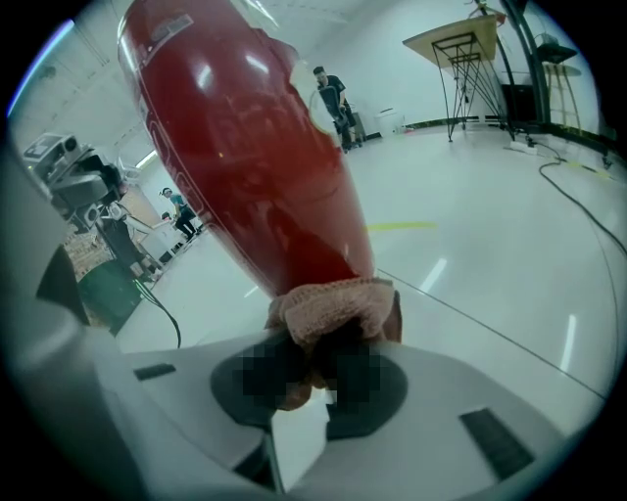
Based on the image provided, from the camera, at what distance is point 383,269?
23.0 centimetres

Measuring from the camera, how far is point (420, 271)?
0.19 meters

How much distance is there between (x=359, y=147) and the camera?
7.019 feet

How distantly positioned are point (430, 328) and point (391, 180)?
0.54 metres

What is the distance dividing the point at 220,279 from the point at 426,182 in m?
0.77

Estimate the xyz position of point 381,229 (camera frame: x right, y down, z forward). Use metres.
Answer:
(0.154, -0.042, 0.312)

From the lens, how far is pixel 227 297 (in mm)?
358

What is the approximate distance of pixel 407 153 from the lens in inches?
30.00

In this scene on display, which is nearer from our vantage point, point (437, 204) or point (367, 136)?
point (437, 204)

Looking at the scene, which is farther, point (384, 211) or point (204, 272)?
point (204, 272)

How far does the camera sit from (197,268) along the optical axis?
728 mm

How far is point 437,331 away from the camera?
0.12 metres

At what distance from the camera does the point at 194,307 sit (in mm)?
396

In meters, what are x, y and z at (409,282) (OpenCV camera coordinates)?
(0.141, 0.050, 0.189)

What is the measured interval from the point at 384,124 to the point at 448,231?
310.3cm

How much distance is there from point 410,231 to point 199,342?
53.2 cm

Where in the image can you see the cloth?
(333, 306)

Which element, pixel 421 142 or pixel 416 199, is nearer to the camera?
pixel 416 199
